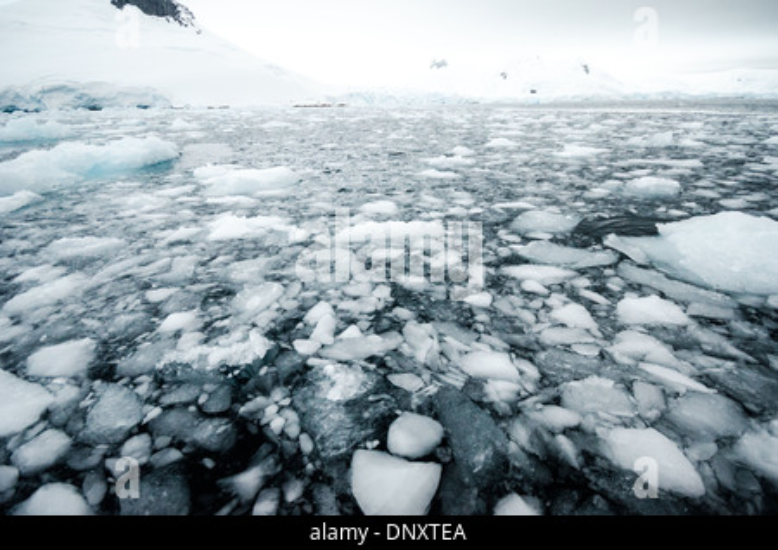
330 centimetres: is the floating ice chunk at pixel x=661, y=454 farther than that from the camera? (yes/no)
no
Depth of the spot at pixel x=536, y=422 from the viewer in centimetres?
207 centimetres
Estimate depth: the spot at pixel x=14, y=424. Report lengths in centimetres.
211 centimetres
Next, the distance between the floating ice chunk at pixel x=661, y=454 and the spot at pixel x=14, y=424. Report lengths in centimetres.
282 centimetres
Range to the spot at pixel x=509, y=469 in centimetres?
188 centimetres
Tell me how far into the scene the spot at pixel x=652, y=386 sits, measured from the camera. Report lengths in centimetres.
222 centimetres
